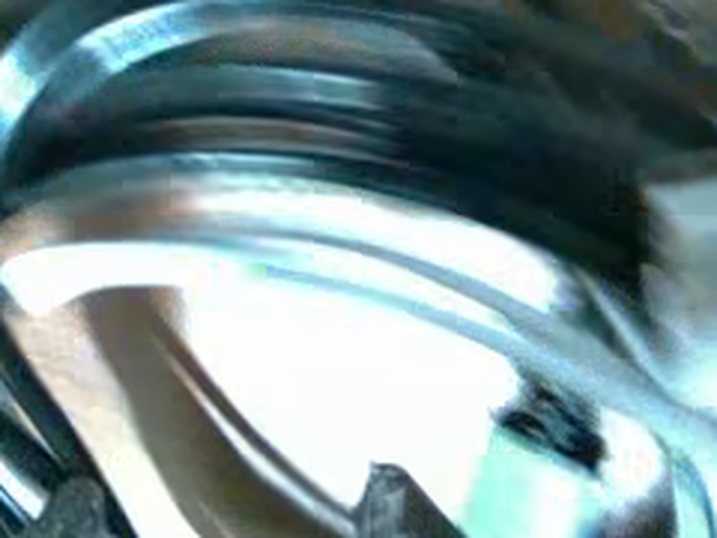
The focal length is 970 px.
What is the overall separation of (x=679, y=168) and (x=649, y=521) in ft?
0.177

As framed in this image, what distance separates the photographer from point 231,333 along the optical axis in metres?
0.140

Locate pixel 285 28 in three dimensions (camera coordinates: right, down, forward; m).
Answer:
(-0.007, -0.022, 0.087)

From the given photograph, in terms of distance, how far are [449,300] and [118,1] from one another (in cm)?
4.0

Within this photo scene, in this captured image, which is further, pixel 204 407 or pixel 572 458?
pixel 204 407

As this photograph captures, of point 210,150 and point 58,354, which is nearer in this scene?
point 210,150

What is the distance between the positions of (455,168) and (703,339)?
0.94 inches

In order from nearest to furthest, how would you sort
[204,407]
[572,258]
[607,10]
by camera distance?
[572,258], [607,10], [204,407]

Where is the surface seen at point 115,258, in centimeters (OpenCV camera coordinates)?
(-2.6, -0.1, 10.1)

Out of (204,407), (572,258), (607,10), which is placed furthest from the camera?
(204,407)

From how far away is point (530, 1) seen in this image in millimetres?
106

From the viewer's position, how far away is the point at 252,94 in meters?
0.088

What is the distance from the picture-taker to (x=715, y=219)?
0.243 feet

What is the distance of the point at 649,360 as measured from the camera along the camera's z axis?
0.281 feet

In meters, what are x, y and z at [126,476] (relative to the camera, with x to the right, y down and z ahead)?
(-0.039, 0.035, 0.160)

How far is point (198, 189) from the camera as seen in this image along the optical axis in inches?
3.62

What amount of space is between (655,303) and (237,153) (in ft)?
0.124

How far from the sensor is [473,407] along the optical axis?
0.428 feet

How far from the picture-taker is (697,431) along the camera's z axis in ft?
0.290

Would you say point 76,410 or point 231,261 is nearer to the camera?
point 231,261

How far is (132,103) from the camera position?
0.090 metres

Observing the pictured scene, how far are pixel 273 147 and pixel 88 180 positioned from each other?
1.9cm

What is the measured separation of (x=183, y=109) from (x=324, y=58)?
1.4cm
